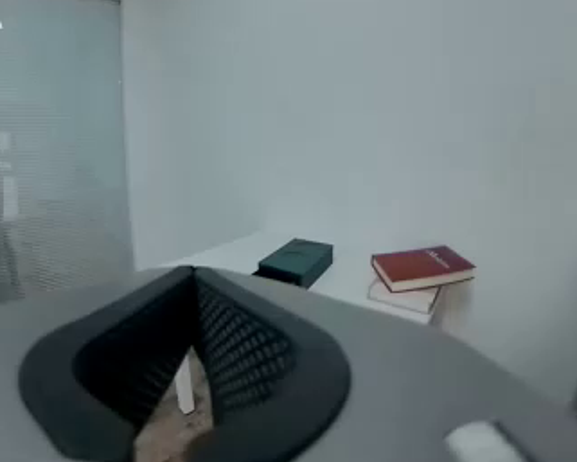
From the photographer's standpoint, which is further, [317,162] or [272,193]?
[272,193]

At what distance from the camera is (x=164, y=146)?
1.722m

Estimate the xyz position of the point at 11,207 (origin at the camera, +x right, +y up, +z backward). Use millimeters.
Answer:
(-1580, 2, -1083)

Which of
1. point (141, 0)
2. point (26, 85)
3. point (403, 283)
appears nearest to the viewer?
point (403, 283)

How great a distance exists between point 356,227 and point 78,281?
1.724 metres

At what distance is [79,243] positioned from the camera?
148.3 cm

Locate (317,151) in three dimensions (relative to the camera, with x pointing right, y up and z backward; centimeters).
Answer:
(12.2, 30.3, -107.5)

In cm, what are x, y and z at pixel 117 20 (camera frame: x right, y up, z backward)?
(-113.0, 143.1, -123.2)

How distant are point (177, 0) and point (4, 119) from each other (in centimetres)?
139.9

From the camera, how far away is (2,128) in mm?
911

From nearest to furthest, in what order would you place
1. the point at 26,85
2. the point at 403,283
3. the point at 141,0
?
the point at 403,283, the point at 26,85, the point at 141,0

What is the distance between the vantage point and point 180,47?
136.0 centimetres

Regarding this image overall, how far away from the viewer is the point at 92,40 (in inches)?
45.32

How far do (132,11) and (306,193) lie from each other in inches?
70.81

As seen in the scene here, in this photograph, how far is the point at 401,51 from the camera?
77.1 cm

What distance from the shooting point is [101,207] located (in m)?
1.538

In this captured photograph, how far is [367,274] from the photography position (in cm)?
92.6

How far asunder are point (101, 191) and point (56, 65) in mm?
912

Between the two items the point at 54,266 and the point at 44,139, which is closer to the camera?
the point at 44,139

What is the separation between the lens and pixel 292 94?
1049 millimetres

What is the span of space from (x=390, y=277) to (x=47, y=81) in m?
1.965

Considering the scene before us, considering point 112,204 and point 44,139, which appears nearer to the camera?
point 44,139

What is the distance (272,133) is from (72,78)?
135.9cm
